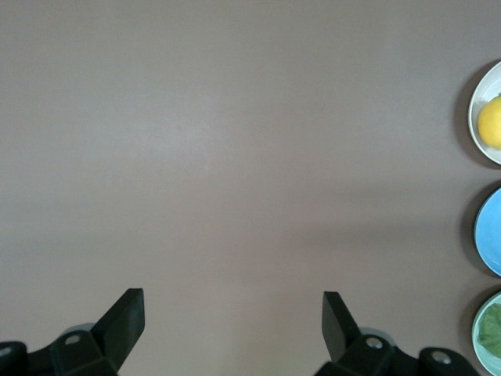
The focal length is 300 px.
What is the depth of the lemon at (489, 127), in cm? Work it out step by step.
Physical span ≈ 7.4 cm
Endpoints: (489, 102), (489, 146)
Apparent span = 146 − 102 = 44 px
Distance = focal length × physical span ÷ apparent span = 300 × 7.4 ÷ 44 = 50.5 cm
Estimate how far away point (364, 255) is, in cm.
57.9
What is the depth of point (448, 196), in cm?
55.4
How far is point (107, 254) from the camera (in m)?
0.61
